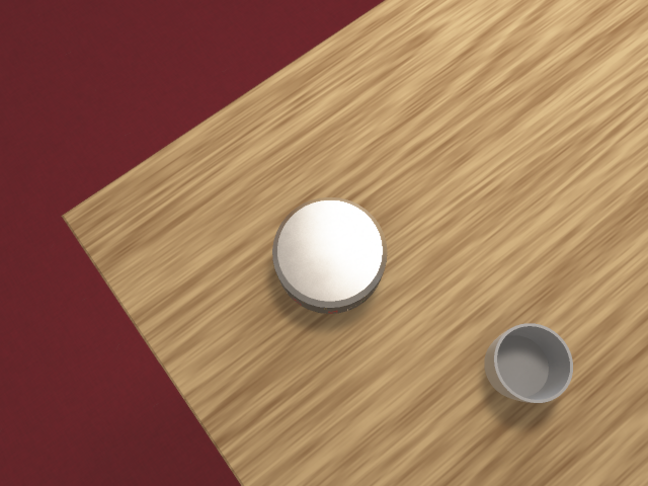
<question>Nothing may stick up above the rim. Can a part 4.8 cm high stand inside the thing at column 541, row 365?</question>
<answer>No.</answer>
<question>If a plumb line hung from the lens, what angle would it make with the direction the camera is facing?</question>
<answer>Approx. 16 deg.</answer>
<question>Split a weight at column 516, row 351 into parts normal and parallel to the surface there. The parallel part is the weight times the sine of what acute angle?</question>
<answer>Approx. 0 deg.</answer>
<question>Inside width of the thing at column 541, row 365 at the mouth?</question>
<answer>Approx. 5.0 cm.</answer>
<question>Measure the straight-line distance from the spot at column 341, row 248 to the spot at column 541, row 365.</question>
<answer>Approx. 17.2 cm.</answer>
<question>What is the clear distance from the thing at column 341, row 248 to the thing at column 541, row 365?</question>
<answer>Approx. 9.2 cm.</answer>
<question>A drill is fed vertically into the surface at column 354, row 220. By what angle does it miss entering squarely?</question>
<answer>Approx. 0 deg.</answer>
